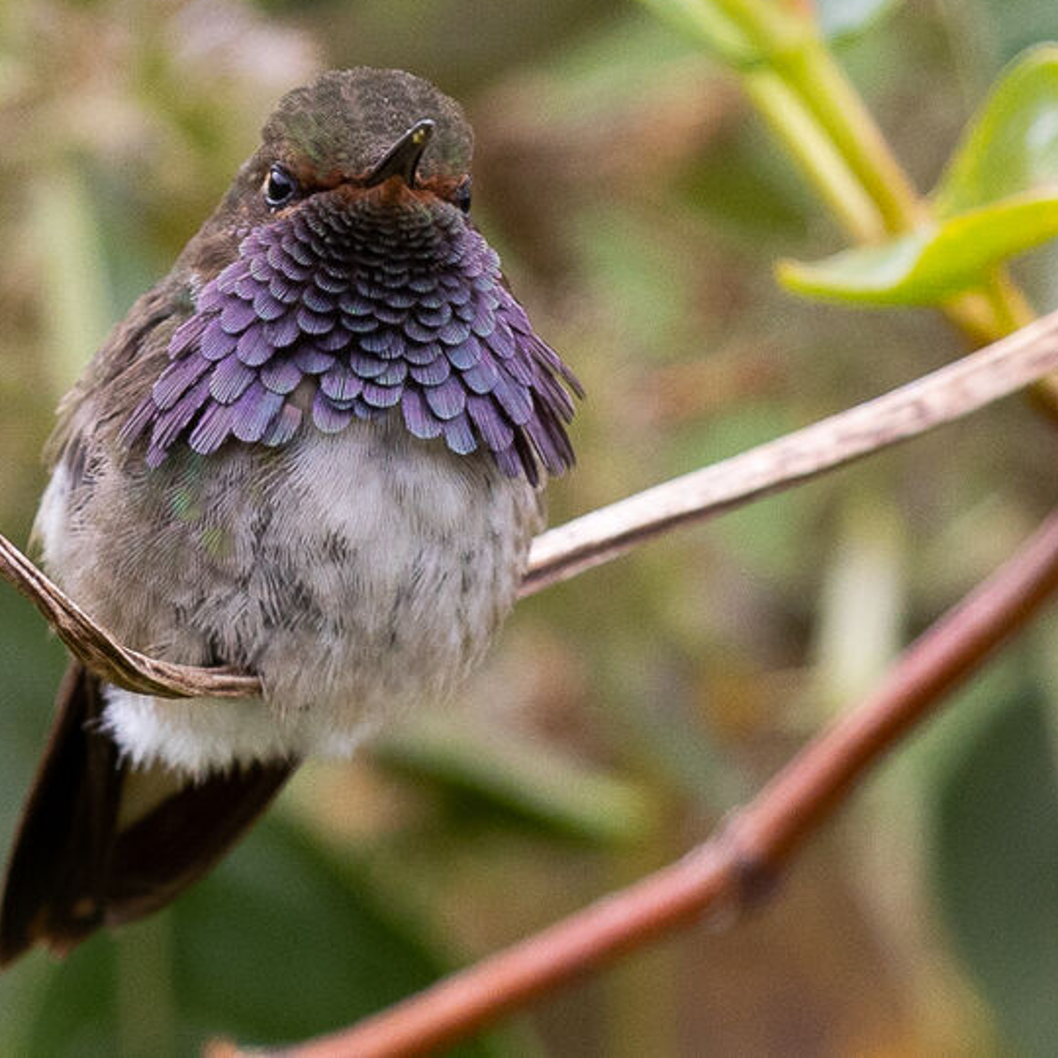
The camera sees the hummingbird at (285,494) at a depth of 20.2 cm.
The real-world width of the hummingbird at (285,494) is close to 3.0 cm.
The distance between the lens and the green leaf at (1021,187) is 21.3 cm.
